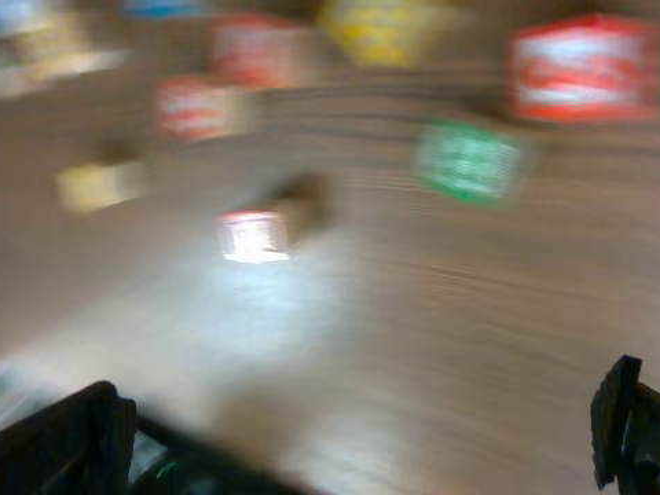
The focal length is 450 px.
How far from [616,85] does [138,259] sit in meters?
0.390

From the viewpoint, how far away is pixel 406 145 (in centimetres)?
22.9

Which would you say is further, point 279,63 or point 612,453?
point 279,63

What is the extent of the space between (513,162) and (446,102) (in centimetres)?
4.3

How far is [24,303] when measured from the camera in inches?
24.65

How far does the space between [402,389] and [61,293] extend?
17.70 inches

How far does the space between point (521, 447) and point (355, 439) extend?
127 mm

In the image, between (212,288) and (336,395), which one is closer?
(336,395)

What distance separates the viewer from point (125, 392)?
1.789ft

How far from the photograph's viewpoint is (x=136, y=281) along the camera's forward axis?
1.417ft

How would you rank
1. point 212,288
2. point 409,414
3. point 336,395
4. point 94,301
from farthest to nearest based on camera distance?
point 94,301
point 212,288
point 336,395
point 409,414

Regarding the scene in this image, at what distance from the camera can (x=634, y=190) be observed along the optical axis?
0.180 metres

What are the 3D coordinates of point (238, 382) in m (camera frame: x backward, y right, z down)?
(-0.399, -0.081, 0.120)

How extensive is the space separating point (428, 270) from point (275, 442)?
24.6cm

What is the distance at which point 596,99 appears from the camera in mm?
151

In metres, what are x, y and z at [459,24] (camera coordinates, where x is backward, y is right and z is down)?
(-0.194, 0.057, -0.098)

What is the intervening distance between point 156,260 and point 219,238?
0.094 m

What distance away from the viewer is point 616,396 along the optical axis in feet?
0.275

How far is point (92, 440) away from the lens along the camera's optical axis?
3.19 inches

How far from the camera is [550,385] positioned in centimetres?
23.3

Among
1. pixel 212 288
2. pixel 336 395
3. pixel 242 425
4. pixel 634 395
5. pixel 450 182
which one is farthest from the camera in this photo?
pixel 242 425

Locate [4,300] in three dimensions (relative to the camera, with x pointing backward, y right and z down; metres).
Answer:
(-0.668, -0.482, 0.079)

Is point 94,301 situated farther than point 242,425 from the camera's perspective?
Yes
